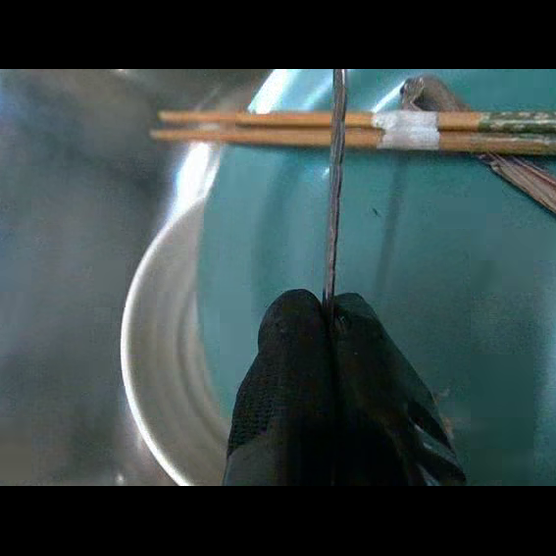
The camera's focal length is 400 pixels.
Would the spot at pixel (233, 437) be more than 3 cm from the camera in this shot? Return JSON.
{"value": true}
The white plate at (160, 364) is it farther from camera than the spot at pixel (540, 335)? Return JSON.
{"value": true}
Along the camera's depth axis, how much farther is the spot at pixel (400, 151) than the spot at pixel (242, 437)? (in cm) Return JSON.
{"value_cm": 9.1}
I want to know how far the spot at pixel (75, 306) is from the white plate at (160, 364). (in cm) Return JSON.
{"value_cm": 12.1}
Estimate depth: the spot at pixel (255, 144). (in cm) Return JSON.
{"value_cm": 18.1}
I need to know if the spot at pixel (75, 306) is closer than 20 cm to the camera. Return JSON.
{"value": false}
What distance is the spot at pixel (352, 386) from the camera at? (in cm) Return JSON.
{"value_cm": 6.4}
